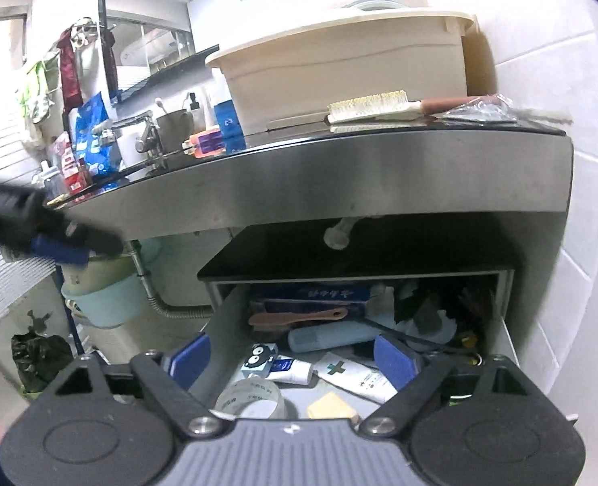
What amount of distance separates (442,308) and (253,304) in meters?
0.299

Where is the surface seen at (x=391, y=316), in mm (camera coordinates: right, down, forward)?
(134, 103, 414)

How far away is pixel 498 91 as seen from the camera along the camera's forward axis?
322 millimetres

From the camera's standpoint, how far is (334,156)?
247 millimetres

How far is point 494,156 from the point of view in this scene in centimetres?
20.9

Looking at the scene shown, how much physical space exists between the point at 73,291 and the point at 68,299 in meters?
0.052

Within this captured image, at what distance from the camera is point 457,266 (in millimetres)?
347

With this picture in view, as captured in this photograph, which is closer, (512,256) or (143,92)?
(512,256)

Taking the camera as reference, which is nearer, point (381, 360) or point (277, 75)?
point (381, 360)

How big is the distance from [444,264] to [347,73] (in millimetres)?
273

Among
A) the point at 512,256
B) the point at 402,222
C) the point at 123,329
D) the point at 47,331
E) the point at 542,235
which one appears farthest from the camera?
the point at 47,331

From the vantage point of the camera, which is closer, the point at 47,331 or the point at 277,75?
the point at 277,75

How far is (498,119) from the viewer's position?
0.212m

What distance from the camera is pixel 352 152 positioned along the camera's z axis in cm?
24.1

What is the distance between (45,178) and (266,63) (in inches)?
33.35

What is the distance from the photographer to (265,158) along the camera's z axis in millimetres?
260

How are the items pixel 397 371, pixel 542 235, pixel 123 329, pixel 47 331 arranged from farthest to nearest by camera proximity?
1. pixel 47 331
2. pixel 123 329
3. pixel 542 235
4. pixel 397 371

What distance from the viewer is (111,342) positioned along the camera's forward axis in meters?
0.806

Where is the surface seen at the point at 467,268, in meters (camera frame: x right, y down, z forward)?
(0.210, 0.028, 0.338)

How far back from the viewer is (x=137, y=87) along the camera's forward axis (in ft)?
2.693

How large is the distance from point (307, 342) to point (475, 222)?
1.106 feet

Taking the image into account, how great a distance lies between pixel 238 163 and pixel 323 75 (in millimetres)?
193

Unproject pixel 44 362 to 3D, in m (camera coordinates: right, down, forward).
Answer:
(-0.938, 0.410, 0.764)
